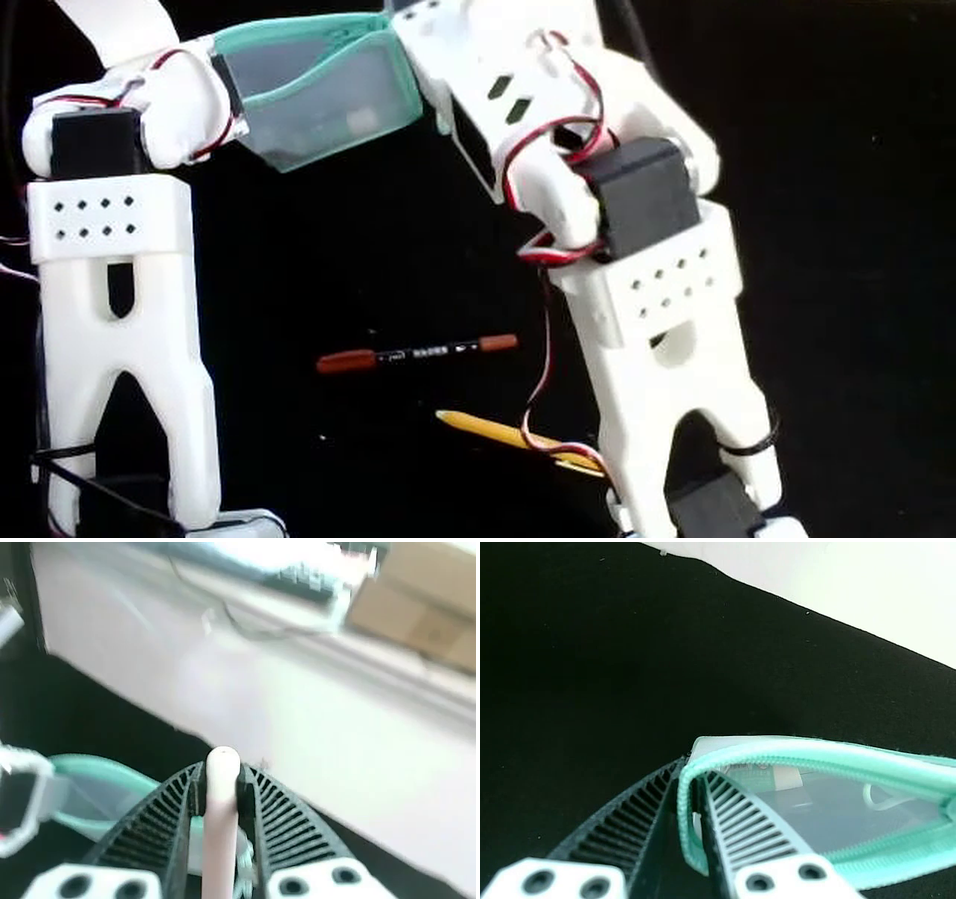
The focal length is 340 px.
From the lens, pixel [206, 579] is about 42.4 cm away.
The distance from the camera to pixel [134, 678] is 60.6 cm.
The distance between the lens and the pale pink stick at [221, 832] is 13.3 cm.
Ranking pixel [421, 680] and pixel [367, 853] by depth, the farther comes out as pixel [367, 853].
